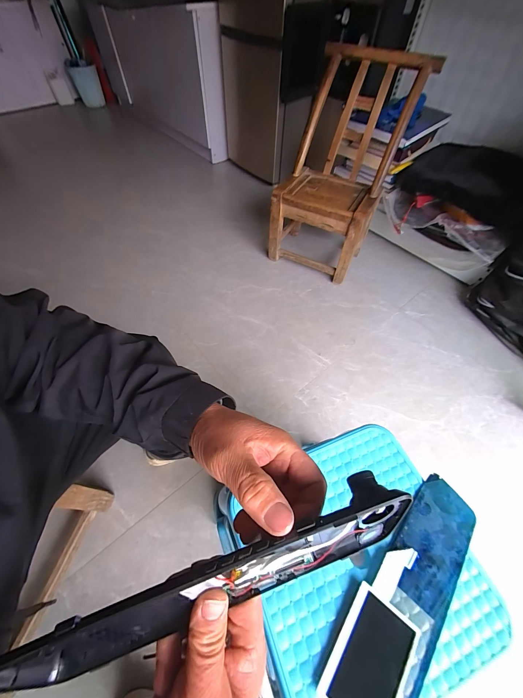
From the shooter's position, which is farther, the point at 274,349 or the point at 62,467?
the point at 274,349

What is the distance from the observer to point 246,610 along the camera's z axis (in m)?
0.198

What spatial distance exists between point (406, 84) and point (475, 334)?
1.100m

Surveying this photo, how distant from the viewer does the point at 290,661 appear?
0.271 meters

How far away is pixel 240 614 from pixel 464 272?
1428 millimetres

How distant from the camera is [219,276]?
4.151 ft

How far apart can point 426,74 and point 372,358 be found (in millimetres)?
889

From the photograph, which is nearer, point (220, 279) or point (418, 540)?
point (418, 540)

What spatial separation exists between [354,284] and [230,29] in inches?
53.57

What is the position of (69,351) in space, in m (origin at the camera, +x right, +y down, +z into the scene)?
(-0.211, 0.003, 0.283)

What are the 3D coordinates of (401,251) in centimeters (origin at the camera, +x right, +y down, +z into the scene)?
(69.7, -48.4, 132.9)

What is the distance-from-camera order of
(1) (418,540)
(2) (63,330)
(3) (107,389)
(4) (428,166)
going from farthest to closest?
1. (4) (428,166)
2. (1) (418,540)
3. (2) (63,330)
4. (3) (107,389)

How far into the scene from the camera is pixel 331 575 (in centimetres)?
31.2

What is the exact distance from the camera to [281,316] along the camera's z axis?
3.679ft

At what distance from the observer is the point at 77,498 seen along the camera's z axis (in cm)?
58.3

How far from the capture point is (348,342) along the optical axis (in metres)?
1.049

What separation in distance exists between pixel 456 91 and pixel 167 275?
56.04 inches

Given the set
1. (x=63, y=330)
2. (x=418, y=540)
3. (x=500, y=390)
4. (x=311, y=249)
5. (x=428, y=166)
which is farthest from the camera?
(x=311, y=249)

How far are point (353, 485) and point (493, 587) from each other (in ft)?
0.958

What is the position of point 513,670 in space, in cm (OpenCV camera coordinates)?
(83.4, 106.7, 88.5)

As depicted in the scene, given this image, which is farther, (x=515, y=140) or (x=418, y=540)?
(x=515, y=140)

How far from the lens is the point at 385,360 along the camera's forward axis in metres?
1.009

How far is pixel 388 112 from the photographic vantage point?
42.06 inches
